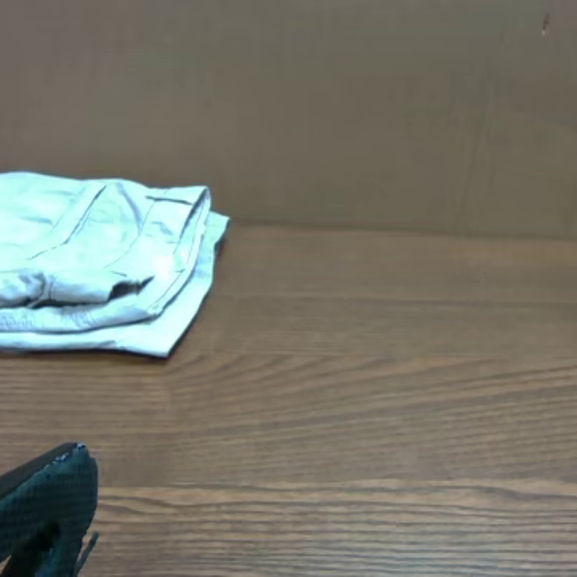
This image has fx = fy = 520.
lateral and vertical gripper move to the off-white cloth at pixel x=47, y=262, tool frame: left by 9.5 inches; down by 3.6 inches
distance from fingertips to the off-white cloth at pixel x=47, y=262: 16.0 inches
